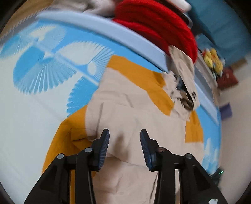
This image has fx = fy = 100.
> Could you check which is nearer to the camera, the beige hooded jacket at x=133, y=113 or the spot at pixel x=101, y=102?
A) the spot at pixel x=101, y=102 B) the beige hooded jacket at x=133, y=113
A)
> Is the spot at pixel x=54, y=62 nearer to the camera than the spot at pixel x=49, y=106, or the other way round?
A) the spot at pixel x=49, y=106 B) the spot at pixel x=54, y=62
A)
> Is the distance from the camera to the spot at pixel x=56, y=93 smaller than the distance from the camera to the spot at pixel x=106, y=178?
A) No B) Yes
A)
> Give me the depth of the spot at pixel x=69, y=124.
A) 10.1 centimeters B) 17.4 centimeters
B)
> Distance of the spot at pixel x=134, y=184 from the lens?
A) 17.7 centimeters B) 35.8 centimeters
A)
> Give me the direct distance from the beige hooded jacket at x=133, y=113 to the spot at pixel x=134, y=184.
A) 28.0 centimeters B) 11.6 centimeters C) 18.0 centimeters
C)
